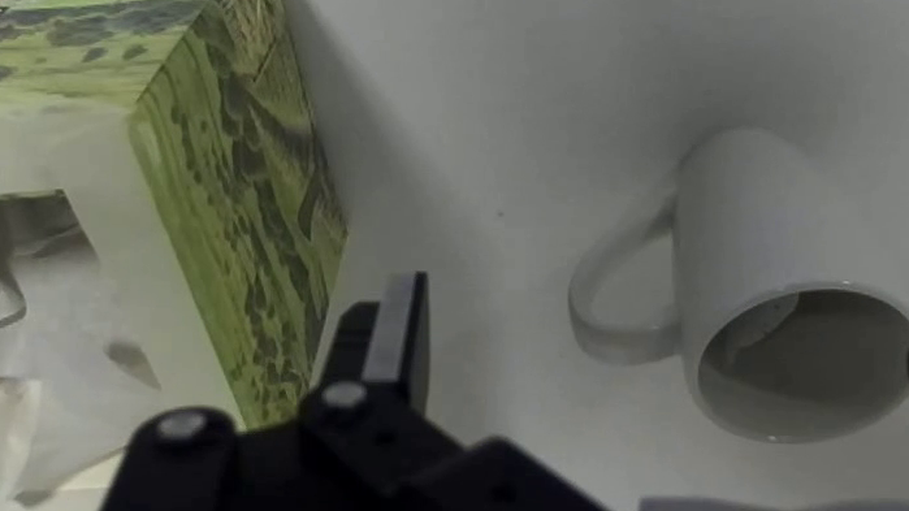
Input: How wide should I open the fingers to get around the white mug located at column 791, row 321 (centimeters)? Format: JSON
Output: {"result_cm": 7}
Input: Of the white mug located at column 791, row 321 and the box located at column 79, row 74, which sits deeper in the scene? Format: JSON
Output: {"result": "white mug"}
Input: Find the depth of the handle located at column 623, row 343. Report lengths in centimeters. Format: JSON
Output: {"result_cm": 29}
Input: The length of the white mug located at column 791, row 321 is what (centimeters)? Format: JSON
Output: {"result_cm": 11}
